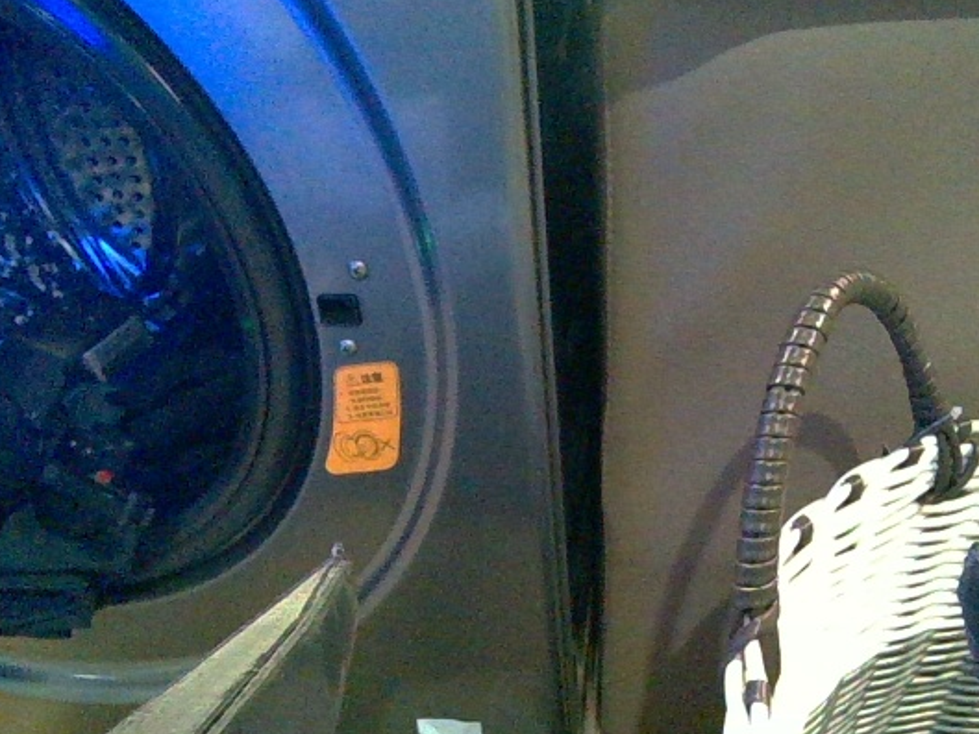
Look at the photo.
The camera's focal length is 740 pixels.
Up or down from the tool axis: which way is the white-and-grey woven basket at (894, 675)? down
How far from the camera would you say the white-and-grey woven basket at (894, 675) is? 36.4 cm
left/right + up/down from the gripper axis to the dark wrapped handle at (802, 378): 5.3 cm to the right; 2.6 cm down
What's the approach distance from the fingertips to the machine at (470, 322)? 21.4 cm
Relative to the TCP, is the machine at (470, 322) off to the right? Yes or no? no
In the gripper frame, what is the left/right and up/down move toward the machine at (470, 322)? 5.5 cm to the left; 5.8 cm down
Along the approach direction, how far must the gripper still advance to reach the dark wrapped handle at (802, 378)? 10.5 cm
